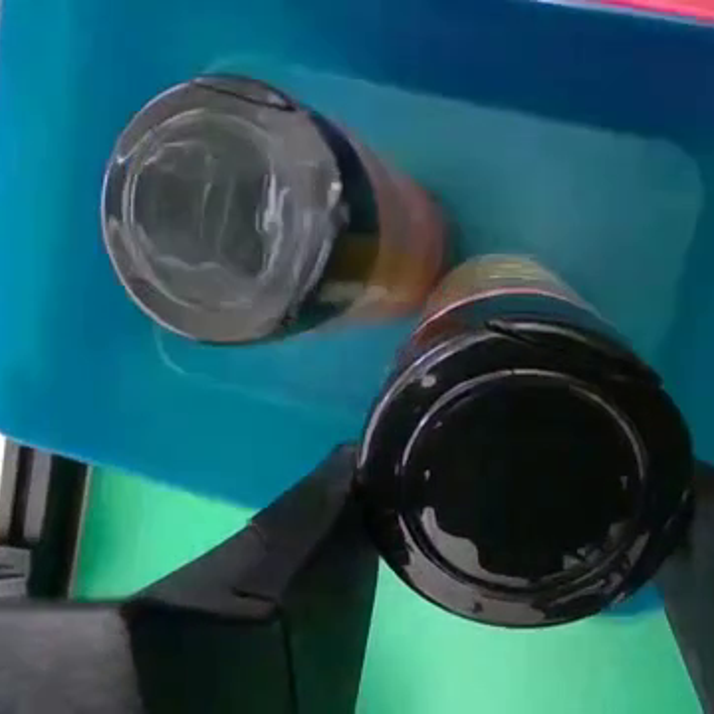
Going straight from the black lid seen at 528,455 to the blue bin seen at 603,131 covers 0.141 meters.
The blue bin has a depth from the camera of 0.194 meters.
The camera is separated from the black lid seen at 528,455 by 0.085 meters.
